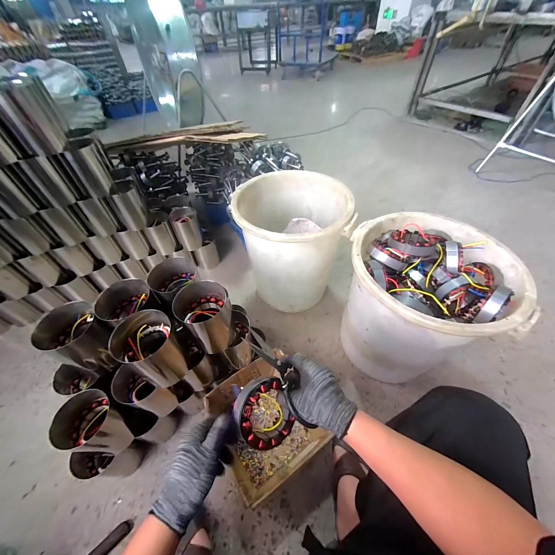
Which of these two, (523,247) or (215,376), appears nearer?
(215,376)

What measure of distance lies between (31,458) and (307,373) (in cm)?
98.0

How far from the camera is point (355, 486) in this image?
1.977 feet

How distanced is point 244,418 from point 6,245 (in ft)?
3.594

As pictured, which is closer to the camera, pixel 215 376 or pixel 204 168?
pixel 215 376

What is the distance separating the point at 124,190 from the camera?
929mm

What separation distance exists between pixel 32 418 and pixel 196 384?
24.67 inches

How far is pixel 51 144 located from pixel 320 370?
3.303 feet

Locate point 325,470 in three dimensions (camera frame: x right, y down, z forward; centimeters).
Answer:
(14.2, 57.3, 71.3)

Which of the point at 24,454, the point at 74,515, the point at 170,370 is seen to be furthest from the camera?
the point at 24,454

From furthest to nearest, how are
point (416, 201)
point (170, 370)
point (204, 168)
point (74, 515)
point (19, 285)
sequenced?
1. point (416, 201)
2. point (204, 168)
3. point (19, 285)
4. point (74, 515)
5. point (170, 370)

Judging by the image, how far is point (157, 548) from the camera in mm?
295

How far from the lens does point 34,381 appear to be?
3.066 ft

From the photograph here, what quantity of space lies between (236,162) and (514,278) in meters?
1.103

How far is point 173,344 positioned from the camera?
589 mm

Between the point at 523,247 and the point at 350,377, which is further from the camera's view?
the point at 523,247

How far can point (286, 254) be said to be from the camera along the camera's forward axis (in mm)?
782

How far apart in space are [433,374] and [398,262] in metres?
0.509

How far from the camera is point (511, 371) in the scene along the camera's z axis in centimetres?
89.1

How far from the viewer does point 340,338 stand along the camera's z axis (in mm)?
953

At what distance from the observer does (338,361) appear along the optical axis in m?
0.924

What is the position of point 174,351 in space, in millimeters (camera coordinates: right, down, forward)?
(-256, 183, 599)

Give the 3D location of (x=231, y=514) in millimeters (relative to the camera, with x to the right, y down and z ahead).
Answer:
(-124, 644, 654)
